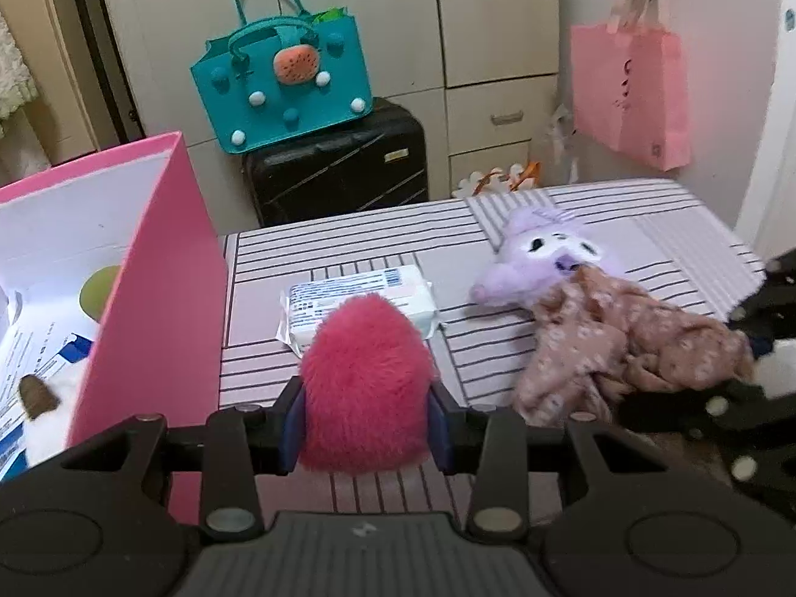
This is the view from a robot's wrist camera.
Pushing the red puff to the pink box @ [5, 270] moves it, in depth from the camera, farther
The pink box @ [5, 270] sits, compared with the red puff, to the left in the photo.
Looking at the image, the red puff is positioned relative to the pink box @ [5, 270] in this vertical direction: down.
